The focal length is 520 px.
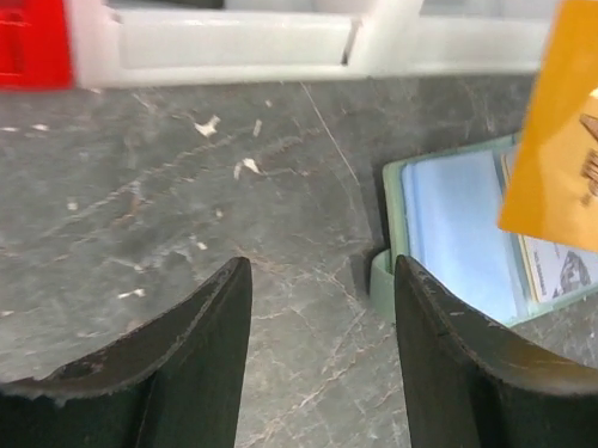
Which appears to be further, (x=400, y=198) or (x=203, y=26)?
(x=400, y=198)

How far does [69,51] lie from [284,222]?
0.111 m

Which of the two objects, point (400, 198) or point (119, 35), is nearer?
point (119, 35)

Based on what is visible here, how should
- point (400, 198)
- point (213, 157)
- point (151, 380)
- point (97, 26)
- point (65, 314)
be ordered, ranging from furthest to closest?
point (400, 198), point (213, 157), point (65, 314), point (97, 26), point (151, 380)

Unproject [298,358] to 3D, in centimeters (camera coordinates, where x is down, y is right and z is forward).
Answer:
(6.2, 0.0, 24.0)

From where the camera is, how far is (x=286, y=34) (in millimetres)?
198

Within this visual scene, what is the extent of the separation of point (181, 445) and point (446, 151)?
0.228 meters

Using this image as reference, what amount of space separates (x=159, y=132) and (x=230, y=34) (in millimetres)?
55

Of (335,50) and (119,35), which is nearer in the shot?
(119,35)

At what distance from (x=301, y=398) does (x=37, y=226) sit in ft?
0.439

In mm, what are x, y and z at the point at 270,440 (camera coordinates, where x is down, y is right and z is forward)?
(96, -12, 234)

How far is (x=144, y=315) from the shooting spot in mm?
217

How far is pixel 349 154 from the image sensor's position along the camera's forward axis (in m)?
0.253

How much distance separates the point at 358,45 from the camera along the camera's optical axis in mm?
210

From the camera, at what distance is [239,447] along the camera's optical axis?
0.228 m

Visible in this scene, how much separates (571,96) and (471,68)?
101 millimetres

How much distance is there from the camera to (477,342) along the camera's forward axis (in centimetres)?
8.5

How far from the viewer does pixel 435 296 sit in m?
0.109

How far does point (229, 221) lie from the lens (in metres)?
0.231

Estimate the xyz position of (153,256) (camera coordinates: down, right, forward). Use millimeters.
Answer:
(13, -60, 219)

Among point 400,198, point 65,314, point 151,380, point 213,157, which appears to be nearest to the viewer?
point 151,380

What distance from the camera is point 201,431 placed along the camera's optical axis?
3.56 inches

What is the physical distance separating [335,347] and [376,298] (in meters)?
0.031
